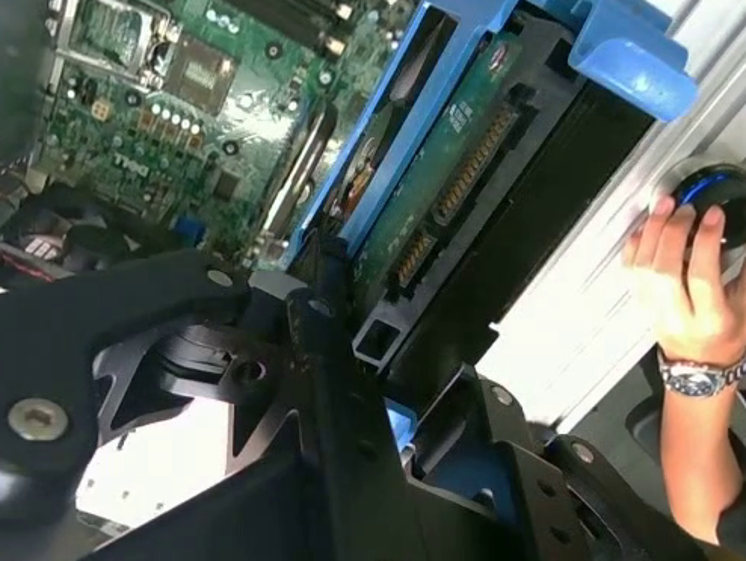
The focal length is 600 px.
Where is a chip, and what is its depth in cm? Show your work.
Pixel: (201, 73)
Edge pixels: (173, 64), (230, 87)
Size in pixels = √((230 - 173)² + (87 - 64)²) = 61 px
Actual size ≈ 4.0 cm
Depth = focal length · actual size / size in pixels = 600 · 4.0 / 61 = 39.3 cm
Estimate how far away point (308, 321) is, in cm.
10.9
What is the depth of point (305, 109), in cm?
42.0
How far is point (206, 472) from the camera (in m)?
0.655
